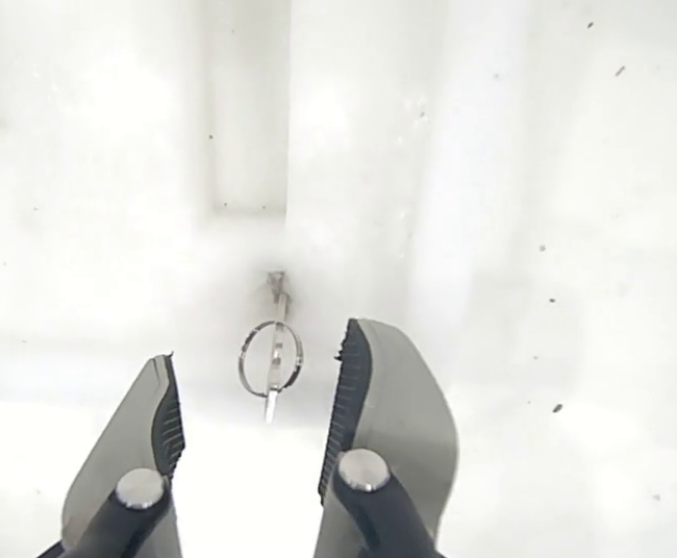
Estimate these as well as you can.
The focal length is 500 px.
Question: In this picture, how far from the camera is the white foam block at (81, 144)?
Answer: roughly 13.2 cm

Question: I'm wondering how far the white foam block at (81, 144) is from the spot at (120, 46).
Answer: roughly 2.8 cm

Question: If you measured from the camera, would the spot at (256, 208) or the spot at (408, 405) be closer?
Answer: the spot at (408, 405)

Question: Estimate how far from the lens the spot at (91, 113) is.
Answer: roughly 12.9 cm

Question: depth from camera for the spot at (503, 0)
Answer: roughly 12.8 cm

Question: what's the real distance the spot at (503, 0) to the spot at (256, 208)
Answer: roughly 7.5 cm

